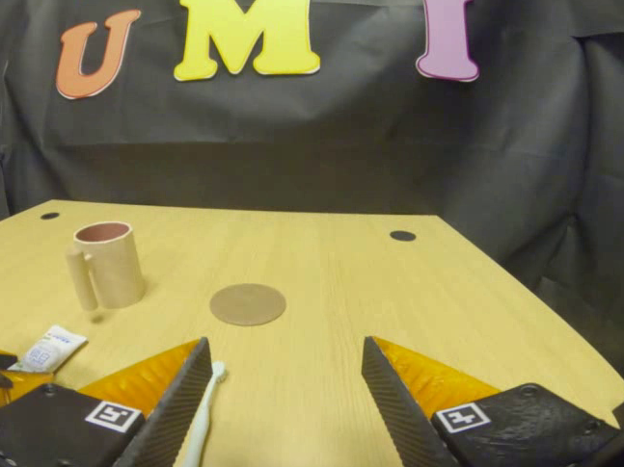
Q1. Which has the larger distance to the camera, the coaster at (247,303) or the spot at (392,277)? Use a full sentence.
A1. Checking the coaster at (247,303) against the spot at (392,277), the farther from the camera turns out to be the spot at (392,277).

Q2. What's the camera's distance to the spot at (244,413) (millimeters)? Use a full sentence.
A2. The z-distance from the camera to the spot at (244,413) is 202 mm.

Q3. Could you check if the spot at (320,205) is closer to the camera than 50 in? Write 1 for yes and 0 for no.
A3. 1

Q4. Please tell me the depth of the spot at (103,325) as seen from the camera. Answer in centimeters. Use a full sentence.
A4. In camera coordinates, the spot at (103,325) has a depth of 27.7 cm.

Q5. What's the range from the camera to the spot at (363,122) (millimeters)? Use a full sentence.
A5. The spot at (363,122) lies at roughly 609 mm from the camera.

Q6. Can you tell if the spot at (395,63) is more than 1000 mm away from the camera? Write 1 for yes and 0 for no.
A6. 0

